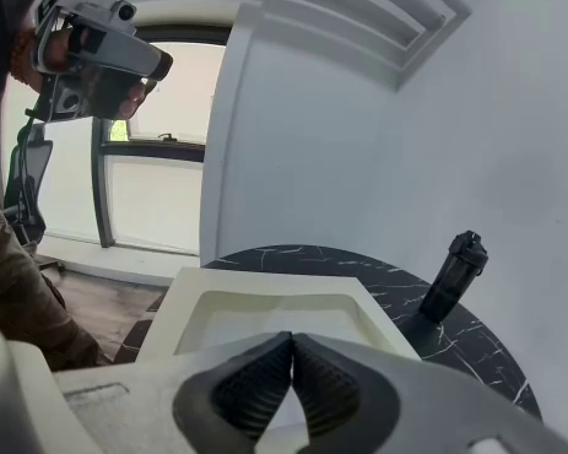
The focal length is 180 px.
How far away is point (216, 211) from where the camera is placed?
1.083 metres

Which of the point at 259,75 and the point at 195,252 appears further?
the point at 195,252

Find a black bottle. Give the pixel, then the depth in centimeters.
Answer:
(453, 274), 30.6 centimeters

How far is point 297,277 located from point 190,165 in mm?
1301

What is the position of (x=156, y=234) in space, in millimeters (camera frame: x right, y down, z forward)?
(-1100, 53, 1426)

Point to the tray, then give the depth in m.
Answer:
(266, 291), 0.263 m

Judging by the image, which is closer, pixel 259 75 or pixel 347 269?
pixel 347 269

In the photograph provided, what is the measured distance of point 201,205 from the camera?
1055 mm

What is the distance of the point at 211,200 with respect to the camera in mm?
1056

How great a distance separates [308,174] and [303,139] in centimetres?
21.5

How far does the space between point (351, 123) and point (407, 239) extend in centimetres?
77.6

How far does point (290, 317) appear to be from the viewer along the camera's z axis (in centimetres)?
27.2

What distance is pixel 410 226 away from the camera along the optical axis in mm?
847

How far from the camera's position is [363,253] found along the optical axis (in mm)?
1179

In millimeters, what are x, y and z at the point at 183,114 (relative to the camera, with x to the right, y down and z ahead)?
(-823, -935, 1321)

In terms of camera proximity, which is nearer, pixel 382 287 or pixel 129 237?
pixel 382 287

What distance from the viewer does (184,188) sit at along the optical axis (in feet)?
4.329

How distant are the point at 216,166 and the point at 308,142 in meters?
0.550

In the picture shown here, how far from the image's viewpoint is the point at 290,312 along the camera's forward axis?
27.9 cm
